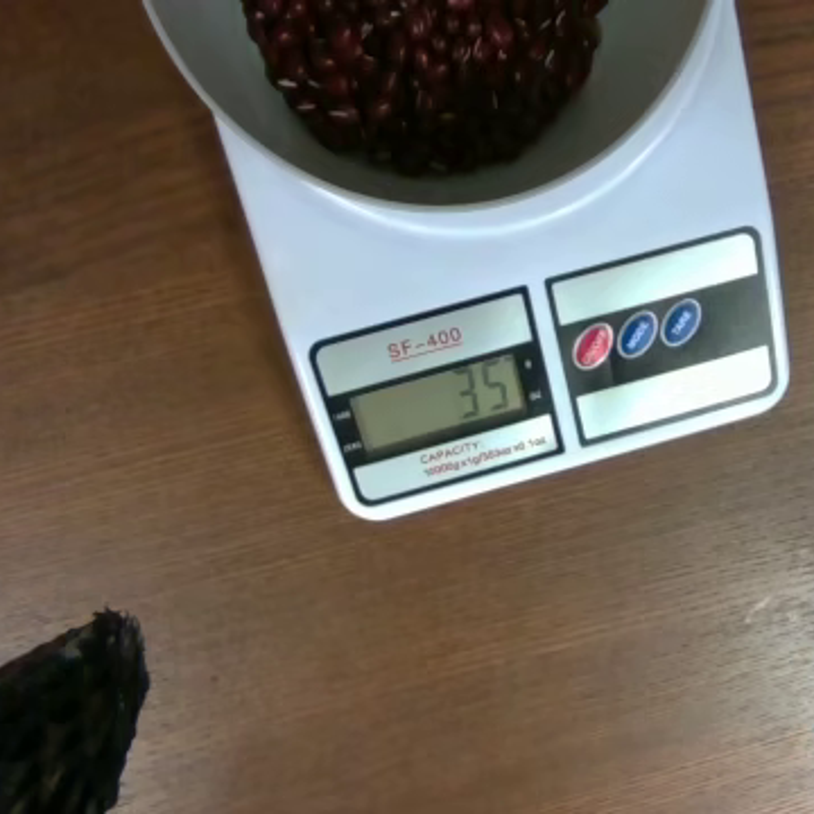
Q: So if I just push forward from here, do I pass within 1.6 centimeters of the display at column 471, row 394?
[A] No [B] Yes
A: [A] No
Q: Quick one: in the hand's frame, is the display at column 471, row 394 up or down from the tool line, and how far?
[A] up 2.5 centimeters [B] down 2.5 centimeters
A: [B] down 2.5 centimeters
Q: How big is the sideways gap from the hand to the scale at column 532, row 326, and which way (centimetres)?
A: Right 1.0 centimeters.
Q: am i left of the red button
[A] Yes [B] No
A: [A] Yes
